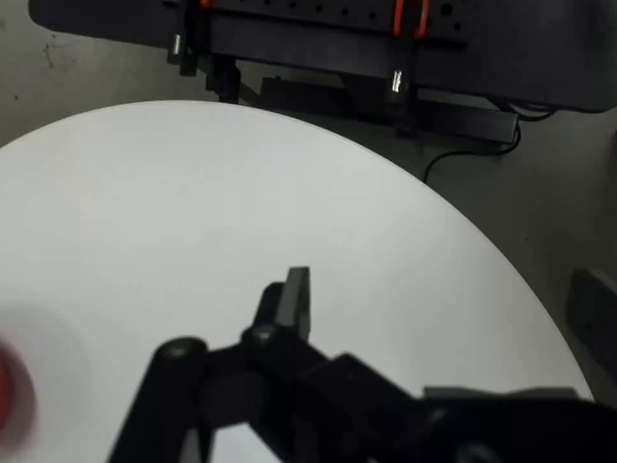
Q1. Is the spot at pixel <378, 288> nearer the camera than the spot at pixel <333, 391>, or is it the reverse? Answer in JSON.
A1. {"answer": "spot at pixel <333, 391>"}

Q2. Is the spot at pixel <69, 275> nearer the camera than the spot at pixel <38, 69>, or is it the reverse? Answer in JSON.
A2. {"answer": "spot at pixel <69, 275>"}

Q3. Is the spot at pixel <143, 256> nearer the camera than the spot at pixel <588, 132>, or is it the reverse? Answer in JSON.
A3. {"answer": "spot at pixel <143, 256>"}

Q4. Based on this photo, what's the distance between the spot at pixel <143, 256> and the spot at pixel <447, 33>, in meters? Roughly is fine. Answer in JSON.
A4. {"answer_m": 0.38}

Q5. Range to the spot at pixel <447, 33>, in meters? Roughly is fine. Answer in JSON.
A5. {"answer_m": 0.42}

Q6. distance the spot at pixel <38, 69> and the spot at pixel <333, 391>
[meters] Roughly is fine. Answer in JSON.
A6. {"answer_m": 1.62}

